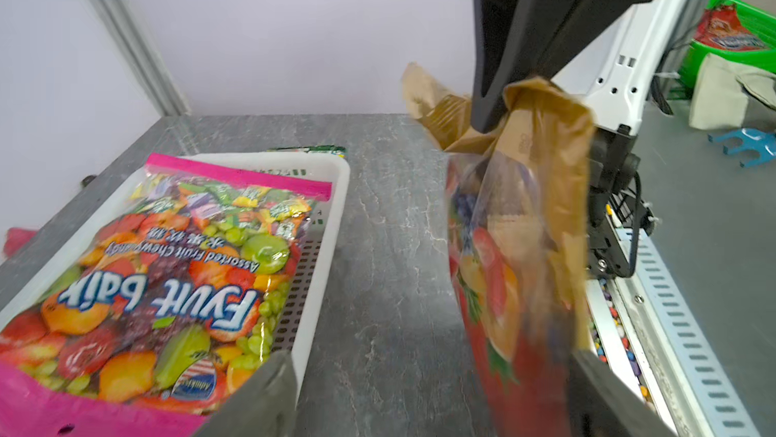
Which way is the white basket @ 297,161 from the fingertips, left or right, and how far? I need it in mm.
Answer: 162 millimeters left
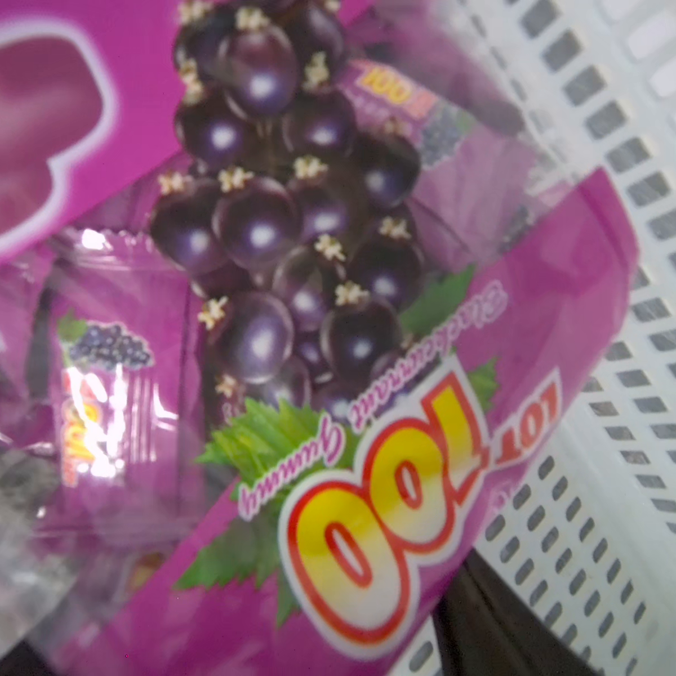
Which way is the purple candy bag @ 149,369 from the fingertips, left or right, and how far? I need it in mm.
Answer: 25 millimeters left
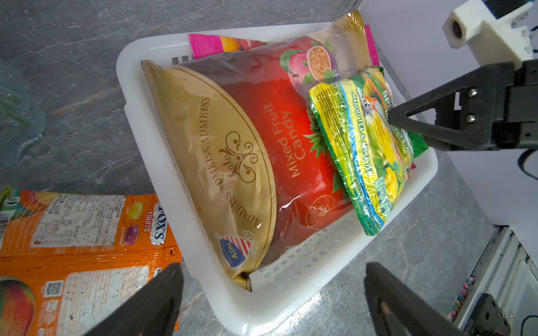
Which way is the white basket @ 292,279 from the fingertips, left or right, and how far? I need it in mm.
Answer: 19 millimeters right
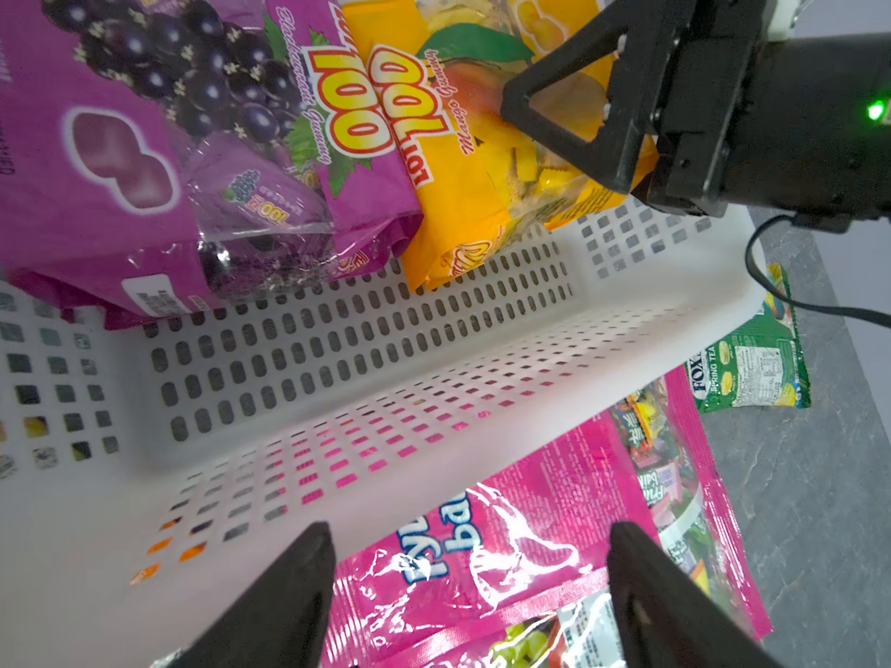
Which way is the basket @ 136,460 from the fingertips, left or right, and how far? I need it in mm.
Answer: 138 millimeters left
